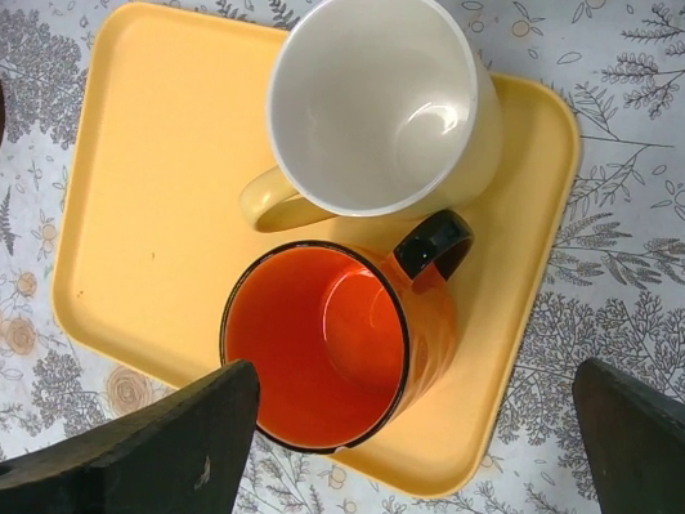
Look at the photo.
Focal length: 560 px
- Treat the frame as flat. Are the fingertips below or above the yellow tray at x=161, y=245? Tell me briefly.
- The fingertips appear below the yellow tray at x=161, y=245 in the frame.
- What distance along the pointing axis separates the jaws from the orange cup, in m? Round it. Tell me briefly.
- Approximately 0.11 meters.
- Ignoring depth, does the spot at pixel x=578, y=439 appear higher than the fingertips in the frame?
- No.
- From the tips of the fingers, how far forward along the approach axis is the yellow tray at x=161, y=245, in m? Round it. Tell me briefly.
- 0.17 meters or so.
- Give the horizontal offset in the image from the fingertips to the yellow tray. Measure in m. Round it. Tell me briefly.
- 0.16 meters to the left, approximately.
